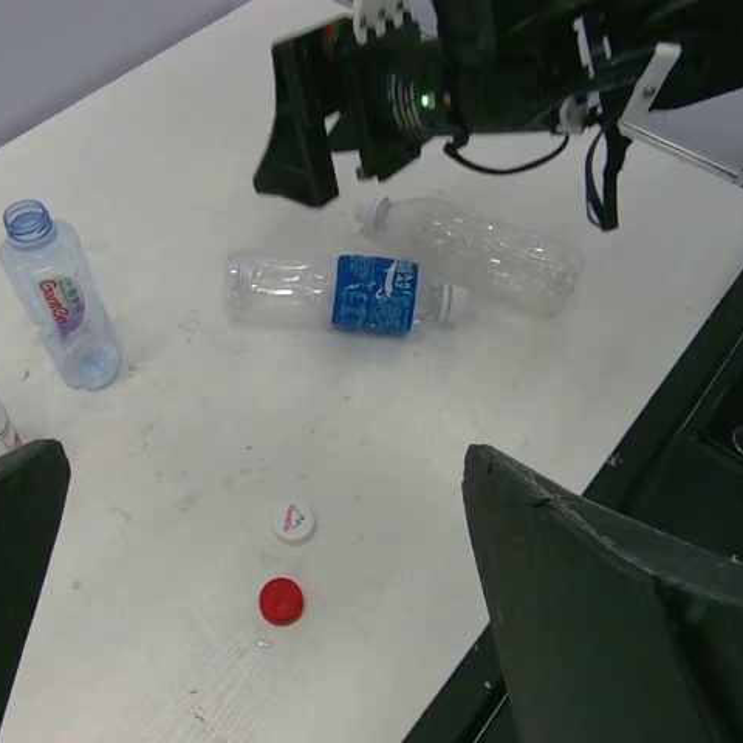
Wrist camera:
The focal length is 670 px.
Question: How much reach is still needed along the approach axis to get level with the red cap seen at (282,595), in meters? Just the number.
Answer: 0.102

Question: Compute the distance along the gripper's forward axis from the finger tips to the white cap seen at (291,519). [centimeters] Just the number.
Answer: 15.7

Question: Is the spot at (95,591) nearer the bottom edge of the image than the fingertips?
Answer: yes

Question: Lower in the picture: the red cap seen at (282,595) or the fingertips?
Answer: the red cap seen at (282,595)

